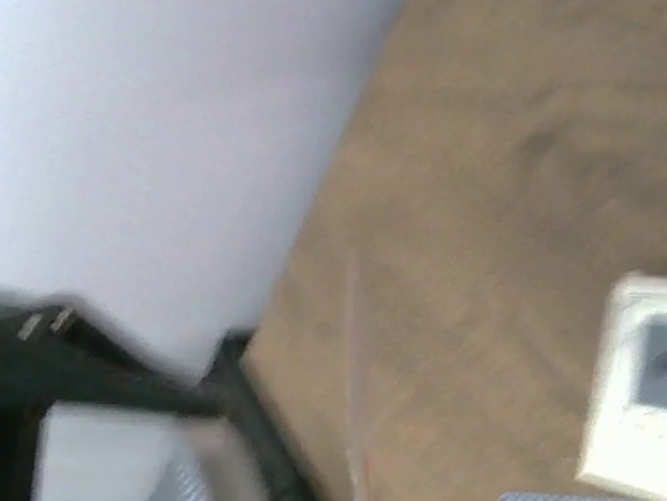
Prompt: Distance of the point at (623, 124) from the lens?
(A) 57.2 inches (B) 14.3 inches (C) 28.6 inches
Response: (B) 14.3 inches

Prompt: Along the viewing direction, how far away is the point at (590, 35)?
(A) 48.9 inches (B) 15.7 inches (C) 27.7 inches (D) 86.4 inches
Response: (B) 15.7 inches

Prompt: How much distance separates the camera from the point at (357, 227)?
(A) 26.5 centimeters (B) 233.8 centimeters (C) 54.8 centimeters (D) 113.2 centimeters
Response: (C) 54.8 centimeters

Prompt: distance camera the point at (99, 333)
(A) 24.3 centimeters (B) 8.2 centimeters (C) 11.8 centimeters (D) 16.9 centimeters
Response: (A) 24.3 centimeters

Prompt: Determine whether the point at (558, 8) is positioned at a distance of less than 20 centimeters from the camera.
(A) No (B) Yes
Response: (A) No

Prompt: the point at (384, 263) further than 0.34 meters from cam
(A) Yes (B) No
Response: (A) Yes

